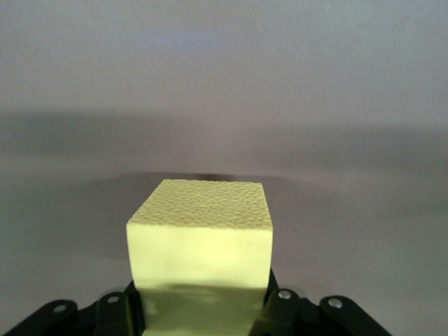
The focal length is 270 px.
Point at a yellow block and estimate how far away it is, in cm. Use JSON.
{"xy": [199, 236], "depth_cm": 11.0}
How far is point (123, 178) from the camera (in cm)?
20.1
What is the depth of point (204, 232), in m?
0.110
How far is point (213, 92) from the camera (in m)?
0.180
